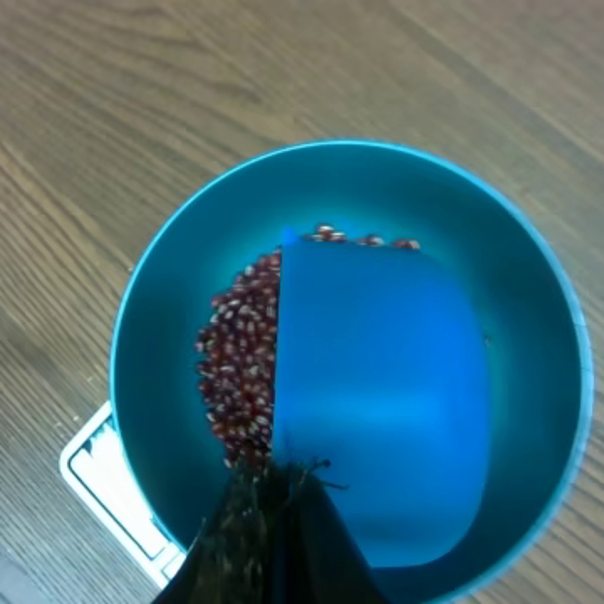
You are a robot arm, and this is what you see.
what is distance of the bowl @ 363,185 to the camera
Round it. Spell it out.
twenty-two centimetres
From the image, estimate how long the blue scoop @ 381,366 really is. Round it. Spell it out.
seven centimetres
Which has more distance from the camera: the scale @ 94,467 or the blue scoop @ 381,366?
the scale
